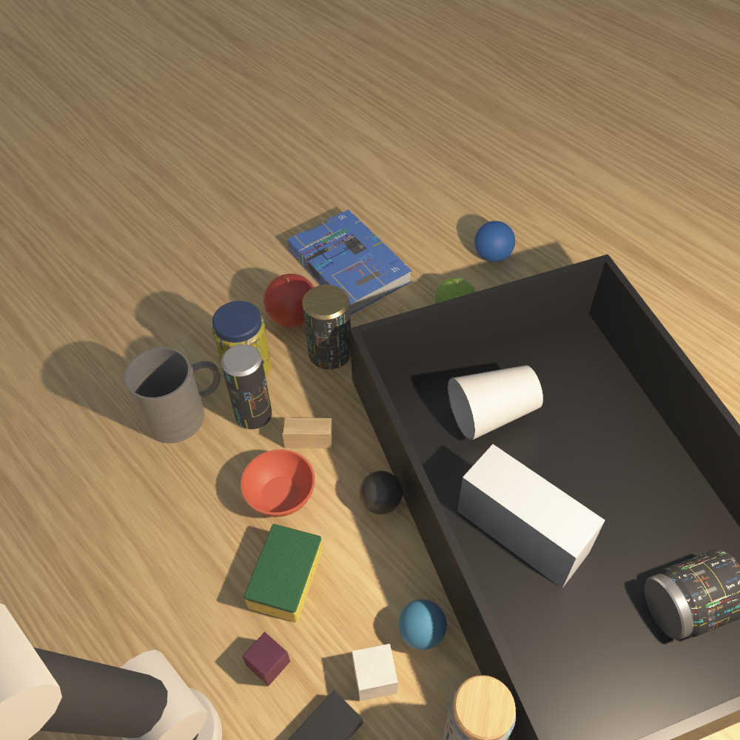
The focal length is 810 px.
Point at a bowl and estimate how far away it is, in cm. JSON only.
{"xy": [277, 482], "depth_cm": 108.6}
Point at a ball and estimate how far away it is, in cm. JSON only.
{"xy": [494, 241], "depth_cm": 128.6}
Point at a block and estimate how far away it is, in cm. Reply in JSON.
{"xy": [528, 515], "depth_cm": 95.4}
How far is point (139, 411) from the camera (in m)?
1.088
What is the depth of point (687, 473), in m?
1.088
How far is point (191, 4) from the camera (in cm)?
184.4
